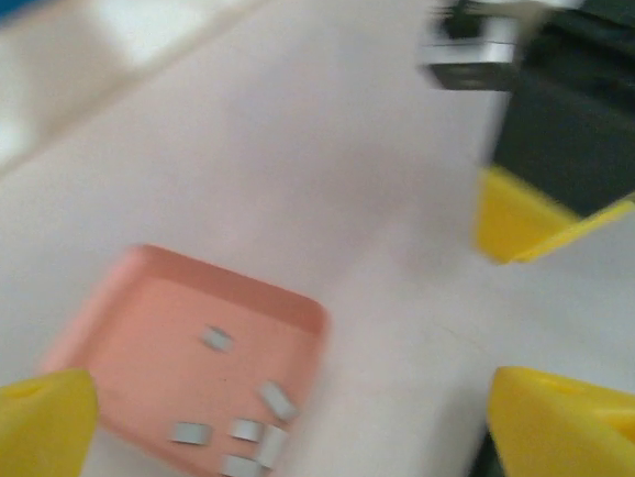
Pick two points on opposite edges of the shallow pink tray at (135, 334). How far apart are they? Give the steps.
True span ≈ 13.7 cm
Edges: (138, 445), (235, 274)
Span in pixels = √((235 - 138)² + (445 - 274)²) = 197 px
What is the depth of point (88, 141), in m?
0.52
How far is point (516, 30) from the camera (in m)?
0.20
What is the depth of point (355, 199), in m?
0.41
